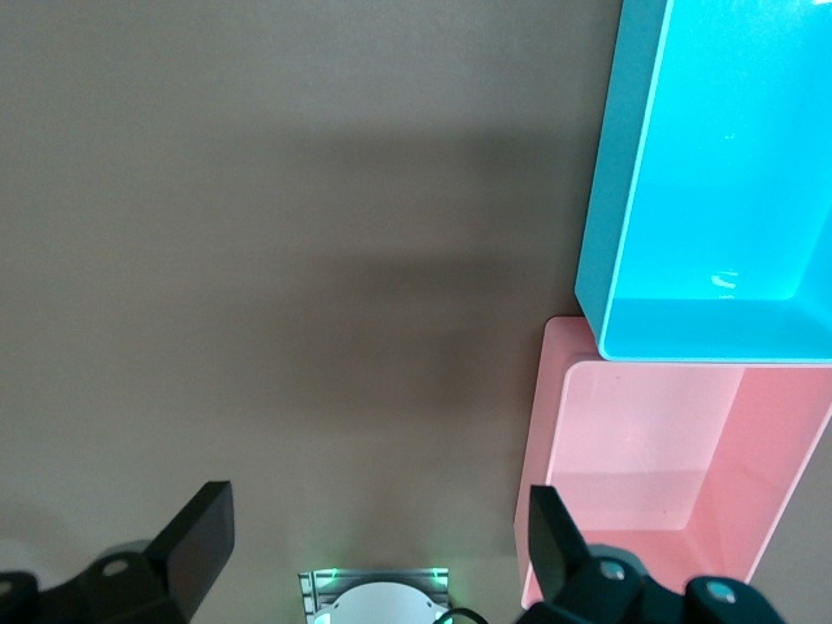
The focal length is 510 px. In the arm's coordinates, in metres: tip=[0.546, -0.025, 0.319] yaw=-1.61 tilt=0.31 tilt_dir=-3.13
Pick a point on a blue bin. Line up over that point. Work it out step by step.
Blue bin: at (706, 267)
Going straight down, the gripper lands at: (397, 234)
Offset right in the picture ≈ 0.294 m
Offset up in the picture ≈ -0.037 m
Picture right, in the arm's axes = (cos(yaw), sin(yaw)) = (cos(-1.61), sin(-1.61)) = (-0.039, -0.999)
Picture up, in the arm's axes = (-sin(yaw), cos(yaw)) = (0.999, -0.039)
Move = offset right × picture right + offset up × picture up = 0.294 × (-0.039, -0.999) + (-0.037) × (0.999, -0.039) = (-0.048, -0.292) m
New position = tip + move = (0.546, -0.025) + (-0.048, -0.292) = (0.498, -0.317) m
Distance to move = √((-0.048)² + (-0.292)²) = 0.296 m
Lined up to begin with (within 0.02 m)? 0.296 ≥ 0.02, so no
